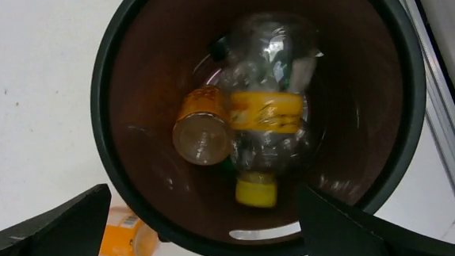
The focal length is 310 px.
**lateral delta fingertips to the orange bottle at (130, 242)
Roughly is fine.**
91 millimeters to the left.

**How far is it, along the gripper's heading, from the fingertips to the orange bottle at (130, 242)? Roughly is fine.**
84 millimeters.

